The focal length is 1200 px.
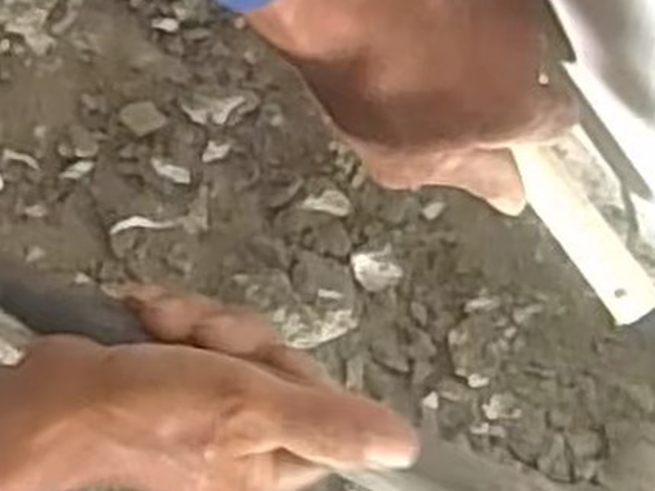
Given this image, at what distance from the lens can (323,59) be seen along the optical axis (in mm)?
431

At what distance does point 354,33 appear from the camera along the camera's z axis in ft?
1.406

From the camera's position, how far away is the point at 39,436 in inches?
15.44

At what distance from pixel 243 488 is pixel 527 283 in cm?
23.9

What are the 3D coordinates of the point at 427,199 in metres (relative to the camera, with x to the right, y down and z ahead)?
(0.050, -0.023, 0.615)

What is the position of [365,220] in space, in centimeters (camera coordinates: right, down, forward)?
(1.9, -1.3, 61.1)

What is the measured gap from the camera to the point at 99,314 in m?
0.444

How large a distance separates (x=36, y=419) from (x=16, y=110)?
0.269 metres

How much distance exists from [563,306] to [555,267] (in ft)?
0.065

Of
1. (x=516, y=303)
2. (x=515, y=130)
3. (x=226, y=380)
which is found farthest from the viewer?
(x=516, y=303)

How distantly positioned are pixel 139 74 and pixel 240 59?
53mm

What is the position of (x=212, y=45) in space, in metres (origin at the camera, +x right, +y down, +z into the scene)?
(-0.060, -0.104, 0.631)

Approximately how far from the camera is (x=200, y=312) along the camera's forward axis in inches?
17.28

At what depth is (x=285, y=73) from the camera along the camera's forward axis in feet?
2.041

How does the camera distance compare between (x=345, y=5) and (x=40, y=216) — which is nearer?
(x=345, y=5)

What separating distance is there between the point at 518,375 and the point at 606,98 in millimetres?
152

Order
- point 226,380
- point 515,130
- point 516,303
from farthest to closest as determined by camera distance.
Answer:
point 516,303, point 515,130, point 226,380

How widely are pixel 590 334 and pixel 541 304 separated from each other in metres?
0.028

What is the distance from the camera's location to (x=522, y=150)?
19.33 inches

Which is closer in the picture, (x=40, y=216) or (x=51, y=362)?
(x=51, y=362)

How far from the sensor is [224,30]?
2.083 ft

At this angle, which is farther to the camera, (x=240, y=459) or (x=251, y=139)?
(x=251, y=139)

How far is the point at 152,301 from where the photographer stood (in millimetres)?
437
